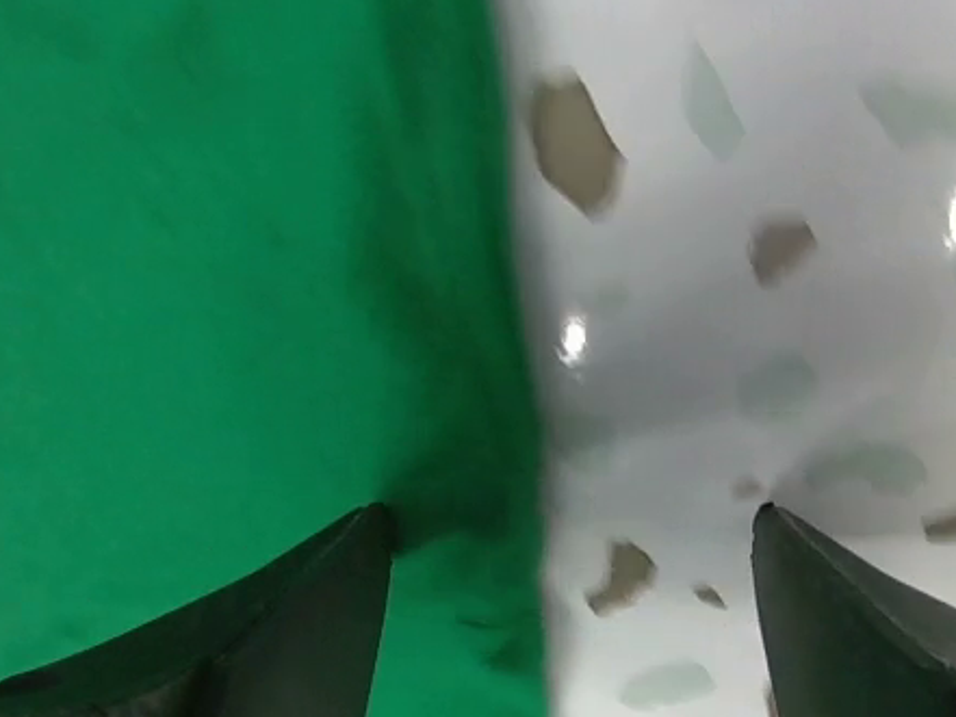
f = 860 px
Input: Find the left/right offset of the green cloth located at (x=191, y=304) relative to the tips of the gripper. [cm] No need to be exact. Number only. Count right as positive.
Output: -7
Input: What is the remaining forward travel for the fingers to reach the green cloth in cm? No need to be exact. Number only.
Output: 3
